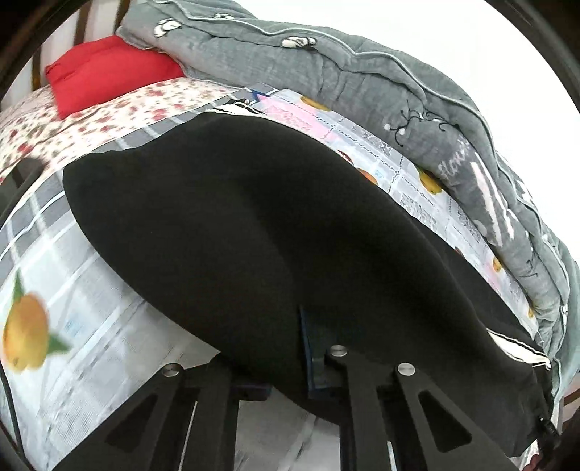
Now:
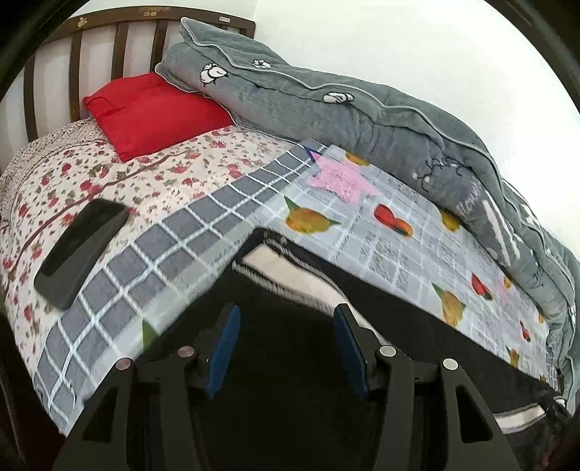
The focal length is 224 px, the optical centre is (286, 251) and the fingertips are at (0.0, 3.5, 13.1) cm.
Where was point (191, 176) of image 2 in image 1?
[111, 123]
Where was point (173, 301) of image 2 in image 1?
[41, 252]
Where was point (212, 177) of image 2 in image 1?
[132, 123]
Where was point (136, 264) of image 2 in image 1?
[28, 215]
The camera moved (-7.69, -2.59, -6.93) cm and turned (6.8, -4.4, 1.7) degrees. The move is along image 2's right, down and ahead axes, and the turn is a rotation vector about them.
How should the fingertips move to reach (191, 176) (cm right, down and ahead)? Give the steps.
Same point in image 1: (111, 123)
Lens distortion: too large to triangulate
Depth ≈ 28.6 cm
Right of the camera ≈ -13.6 cm
Down from the camera ≈ -10.8 cm
From the fingertips = (right, down, depth) - fingertips = (-13.6, -10.8, 28.6) - (0.0, 3.5, 13.1) = (-13.6, -14.3, 15.5) cm
Between the fingers? no
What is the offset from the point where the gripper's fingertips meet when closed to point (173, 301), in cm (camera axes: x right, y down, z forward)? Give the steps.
Same point in image 1: (41, 252)
Lens distortion: too large to triangulate
Depth ≈ 16.7 cm
Right of the camera ≈ -9.4 cm
Down from the camera ≈ 4.2 cm
From the fingertips = (right, down, depth) - fingertips = (-9.4, 4.2, 16.7) - (0.0, 3.5, 13.1) = (-9.4, 0.7, 3.6) cm
Between the fingers? no
